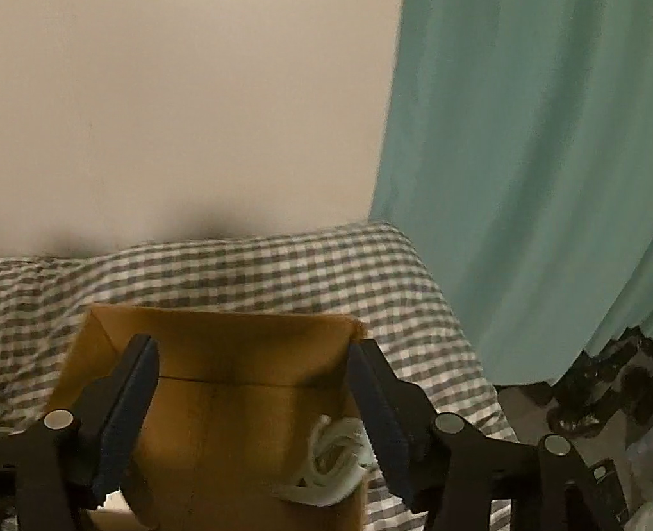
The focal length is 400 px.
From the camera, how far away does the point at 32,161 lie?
0.344 m

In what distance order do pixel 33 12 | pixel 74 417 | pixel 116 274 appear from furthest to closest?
pixel 116 274 → pixel 33 12 → pixel 74 417

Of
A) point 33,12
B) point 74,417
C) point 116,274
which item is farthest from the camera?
point 116,274

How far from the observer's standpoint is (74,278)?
1.234 feet

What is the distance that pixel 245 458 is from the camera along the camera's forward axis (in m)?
0.287

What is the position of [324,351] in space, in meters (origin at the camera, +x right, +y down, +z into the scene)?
(0.000, 0.066, 0.302)

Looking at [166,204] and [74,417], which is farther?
[166,204]

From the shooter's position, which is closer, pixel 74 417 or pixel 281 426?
pixel 74 417

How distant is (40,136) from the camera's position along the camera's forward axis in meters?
0.333

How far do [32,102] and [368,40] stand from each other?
366 mm

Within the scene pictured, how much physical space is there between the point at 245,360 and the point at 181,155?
243 mm

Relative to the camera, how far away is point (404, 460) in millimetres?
75

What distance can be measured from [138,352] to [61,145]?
38.6 cm

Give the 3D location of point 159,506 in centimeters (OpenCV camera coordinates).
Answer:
(-12.1, 19.3, 24.8)

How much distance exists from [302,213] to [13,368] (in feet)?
1.269

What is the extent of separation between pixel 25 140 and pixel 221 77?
0.765 feet

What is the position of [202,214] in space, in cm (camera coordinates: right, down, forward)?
(-15.1, -6.2, 46.2)

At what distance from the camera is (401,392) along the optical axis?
0.302 feet

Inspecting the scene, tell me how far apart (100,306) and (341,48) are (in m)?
0.337

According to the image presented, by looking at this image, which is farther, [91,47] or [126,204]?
[126,204]

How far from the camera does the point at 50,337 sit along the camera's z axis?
0.329 m

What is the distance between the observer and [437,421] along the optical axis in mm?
81

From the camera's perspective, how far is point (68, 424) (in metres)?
0.064
